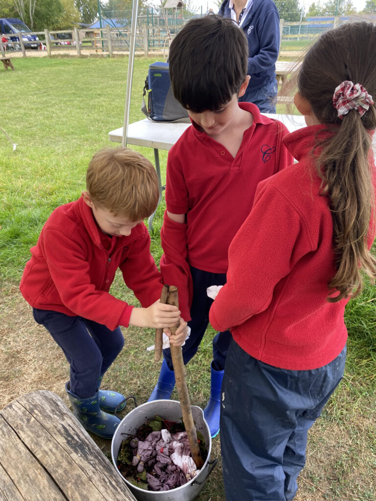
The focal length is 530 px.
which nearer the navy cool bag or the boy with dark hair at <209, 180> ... boy with dark hair
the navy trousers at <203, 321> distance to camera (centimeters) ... 172
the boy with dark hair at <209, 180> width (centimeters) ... 34
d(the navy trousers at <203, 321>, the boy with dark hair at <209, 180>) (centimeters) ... 50
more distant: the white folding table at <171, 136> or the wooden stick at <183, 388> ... white folding table
